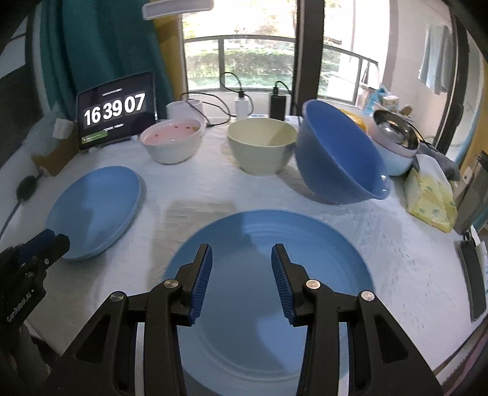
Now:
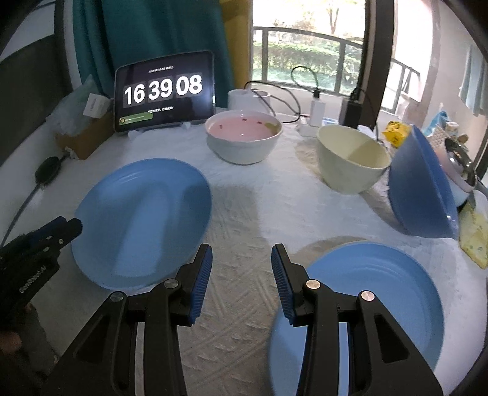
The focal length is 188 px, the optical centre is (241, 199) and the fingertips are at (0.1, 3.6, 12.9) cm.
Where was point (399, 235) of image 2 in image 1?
[318, 206]
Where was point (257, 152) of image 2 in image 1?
[179, 151]
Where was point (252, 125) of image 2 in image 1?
[182, 130]
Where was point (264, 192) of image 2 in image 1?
[185, 183]
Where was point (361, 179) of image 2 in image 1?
[268, 159]
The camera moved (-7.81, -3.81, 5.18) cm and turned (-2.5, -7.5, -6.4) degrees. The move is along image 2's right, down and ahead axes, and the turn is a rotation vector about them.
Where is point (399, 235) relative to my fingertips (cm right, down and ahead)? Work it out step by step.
Match in image 1: (318, 206)
Lens distortion: too large to triangulate
Depth by eye ~ 19.0 cm
Right of the camera ~ 22.2 cm
Down from the camera ~ 5.2 cm
Offset = (right, down, depth) - fingertips = (22.2, 5.2, 19.0) - (0.1, 3.6, 12.9) = (22.1, 1.6, 6.1) cm
If I closed now, would that point be between the fingertips? no
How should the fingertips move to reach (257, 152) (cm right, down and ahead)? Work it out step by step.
Match in image 1: (179, 151)
Lens distortion: too large to triangulate
Depth by eye ~ 25.9 cm
Right of the camera ~ 2.3 cm
Down from the camera ~ -6.6 cm
Offset = (right, down, depth) - fingertips = (2.3, -6.6, 25.9) - (0.1, 3.6, 12.9) = (2.2, -10.2, 13.0) cm
If I closed now, would that point be between the fingertips? no
